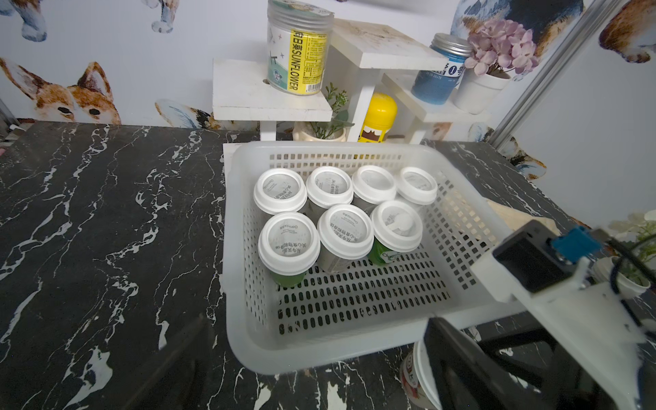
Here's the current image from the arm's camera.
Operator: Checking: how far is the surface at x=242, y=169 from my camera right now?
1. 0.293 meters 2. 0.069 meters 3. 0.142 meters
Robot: 1
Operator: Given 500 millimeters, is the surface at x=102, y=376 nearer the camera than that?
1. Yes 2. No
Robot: 1
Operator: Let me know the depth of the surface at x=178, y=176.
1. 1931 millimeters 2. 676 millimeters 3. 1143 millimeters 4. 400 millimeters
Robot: 4
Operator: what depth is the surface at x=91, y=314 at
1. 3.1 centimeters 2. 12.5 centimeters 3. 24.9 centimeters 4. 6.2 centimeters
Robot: 3
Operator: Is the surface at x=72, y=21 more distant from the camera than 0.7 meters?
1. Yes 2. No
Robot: 2
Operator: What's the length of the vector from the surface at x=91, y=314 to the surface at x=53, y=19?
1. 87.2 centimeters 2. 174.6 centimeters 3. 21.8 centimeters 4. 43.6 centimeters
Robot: 4
